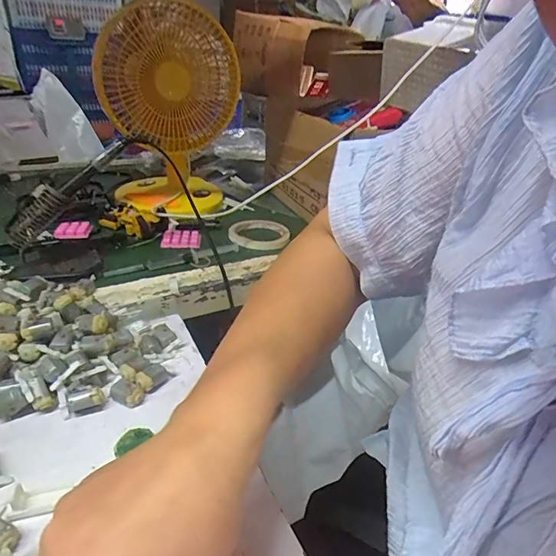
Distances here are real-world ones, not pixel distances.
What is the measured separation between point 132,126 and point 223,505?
603 mm

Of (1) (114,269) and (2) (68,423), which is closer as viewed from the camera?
(2) (68,423)

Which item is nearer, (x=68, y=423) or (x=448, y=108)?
(x=448, y=108)

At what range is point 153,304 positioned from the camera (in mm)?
529

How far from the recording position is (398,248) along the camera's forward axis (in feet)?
1.012

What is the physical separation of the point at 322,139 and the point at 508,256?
1.965ft

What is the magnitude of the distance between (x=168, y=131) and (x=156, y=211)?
13.2cm

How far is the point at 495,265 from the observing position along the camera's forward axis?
0.691 ft

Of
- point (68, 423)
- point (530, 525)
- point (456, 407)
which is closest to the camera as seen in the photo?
point (530, 525)

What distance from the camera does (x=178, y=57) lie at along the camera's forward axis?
27.58 inches

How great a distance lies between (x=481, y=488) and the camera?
0.226 meters

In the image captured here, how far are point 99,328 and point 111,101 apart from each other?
0.370 metres

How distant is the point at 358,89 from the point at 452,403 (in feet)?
5.017

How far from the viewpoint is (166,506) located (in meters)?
0.187

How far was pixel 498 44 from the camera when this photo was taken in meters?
0.252

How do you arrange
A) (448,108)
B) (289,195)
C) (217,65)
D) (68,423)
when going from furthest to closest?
(289,195)
(217,65)
(68,423)
(448,108)

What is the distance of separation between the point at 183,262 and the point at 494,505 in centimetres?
48.9

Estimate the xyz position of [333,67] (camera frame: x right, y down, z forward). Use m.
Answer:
(0.200, -0.756, 1.559)

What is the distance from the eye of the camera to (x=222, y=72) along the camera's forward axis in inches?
27.80

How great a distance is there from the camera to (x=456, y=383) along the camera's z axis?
0.251 metres

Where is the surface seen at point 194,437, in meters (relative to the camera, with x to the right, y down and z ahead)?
(-0.041, 0.079, 0.213)

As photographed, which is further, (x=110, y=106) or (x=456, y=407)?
(x=110, y=106)

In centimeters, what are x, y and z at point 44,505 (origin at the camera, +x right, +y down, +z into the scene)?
(-16.7, 16.4, 31.1)
